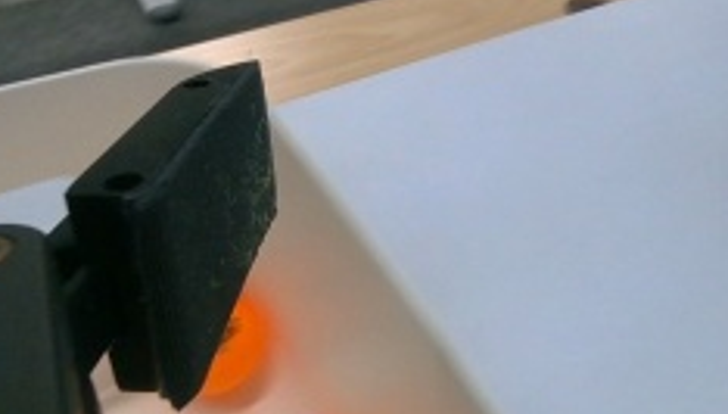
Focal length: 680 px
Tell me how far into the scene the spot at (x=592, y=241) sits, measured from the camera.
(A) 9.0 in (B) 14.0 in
B
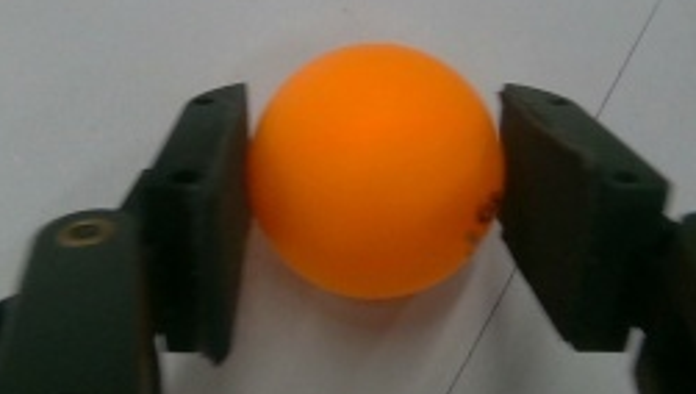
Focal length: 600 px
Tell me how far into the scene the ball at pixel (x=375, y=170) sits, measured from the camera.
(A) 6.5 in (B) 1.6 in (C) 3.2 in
C
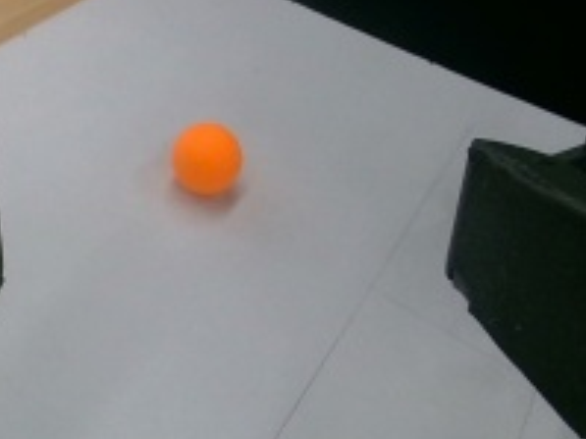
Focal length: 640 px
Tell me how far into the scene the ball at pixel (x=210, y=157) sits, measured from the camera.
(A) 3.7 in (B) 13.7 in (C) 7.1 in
B
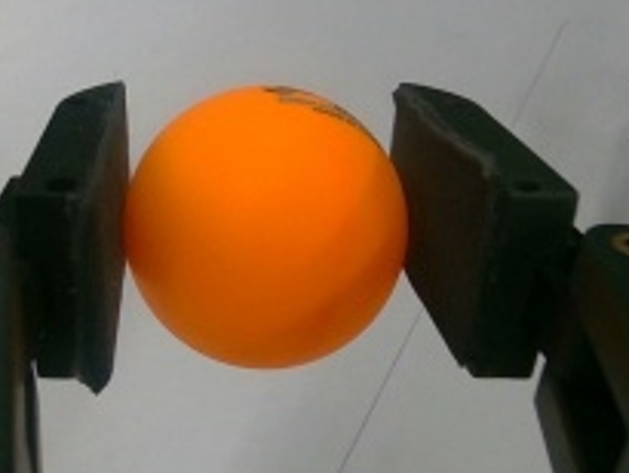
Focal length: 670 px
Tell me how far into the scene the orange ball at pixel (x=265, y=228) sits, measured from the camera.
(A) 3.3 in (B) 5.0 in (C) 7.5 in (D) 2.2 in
A
